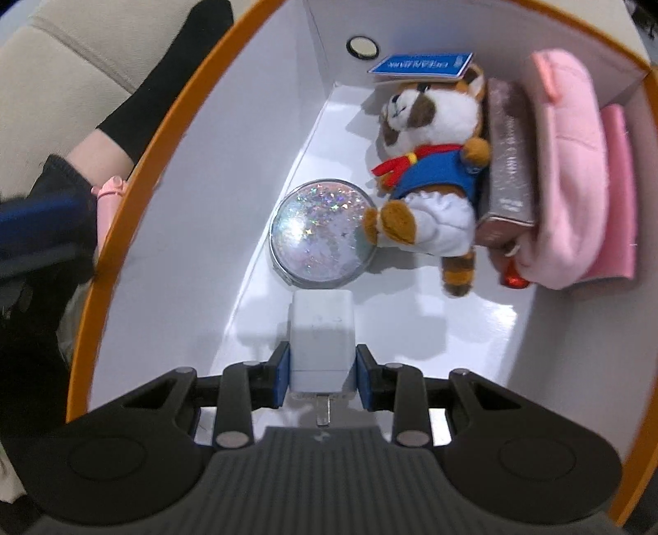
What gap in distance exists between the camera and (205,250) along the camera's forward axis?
0.517ft

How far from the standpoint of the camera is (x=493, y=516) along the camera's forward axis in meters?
0.032

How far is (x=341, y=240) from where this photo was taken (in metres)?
0.187

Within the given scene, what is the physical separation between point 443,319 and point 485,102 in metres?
0.131

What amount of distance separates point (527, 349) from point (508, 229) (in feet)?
0.283

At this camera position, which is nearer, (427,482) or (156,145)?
(427,482)

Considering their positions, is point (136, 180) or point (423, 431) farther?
point (136, 180)

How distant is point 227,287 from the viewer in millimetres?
188

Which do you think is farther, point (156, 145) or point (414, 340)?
point (414, 340)

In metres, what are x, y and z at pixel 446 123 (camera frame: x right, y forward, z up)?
(0.063, 0.136, 0.080)

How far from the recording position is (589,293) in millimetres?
127

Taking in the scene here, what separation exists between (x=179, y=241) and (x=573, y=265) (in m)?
0.182

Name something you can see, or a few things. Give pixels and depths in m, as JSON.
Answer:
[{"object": "box", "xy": [152, 168], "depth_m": 0.106}, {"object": "plush raccoon", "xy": [432, 164], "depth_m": 0.139}, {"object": "white charger plug", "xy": [320, 333], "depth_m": 0.133}, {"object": "pink pouch", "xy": [567, 164], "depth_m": 0.097}, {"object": "brown glittery carton", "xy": [510, 164], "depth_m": 0.123}, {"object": "blue card", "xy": [423, 66], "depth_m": 0.136}]

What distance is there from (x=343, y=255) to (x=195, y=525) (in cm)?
16.5

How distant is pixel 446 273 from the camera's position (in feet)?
0.556

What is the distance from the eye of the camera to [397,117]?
0.154 m

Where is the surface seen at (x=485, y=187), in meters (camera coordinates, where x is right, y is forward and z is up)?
(0.078, 0.131, 0.044)

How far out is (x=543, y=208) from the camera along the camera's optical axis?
0.362ft
